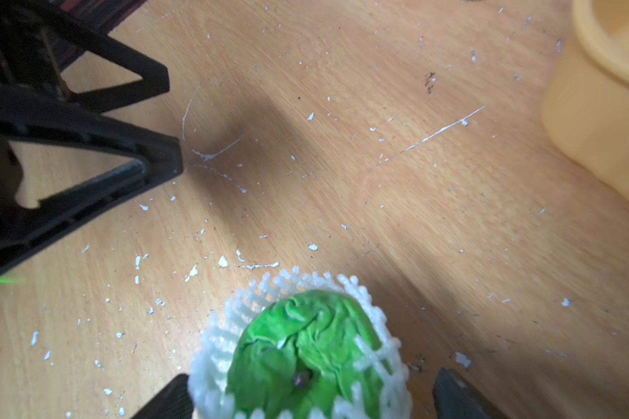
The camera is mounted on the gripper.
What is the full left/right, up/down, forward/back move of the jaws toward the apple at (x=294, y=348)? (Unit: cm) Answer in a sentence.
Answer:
To land the fingertips on the apple at (x=294, y=348), translate the gripper 0.6 centimetres left, 1.3 centimetres up and 0.4 centimetres forward.
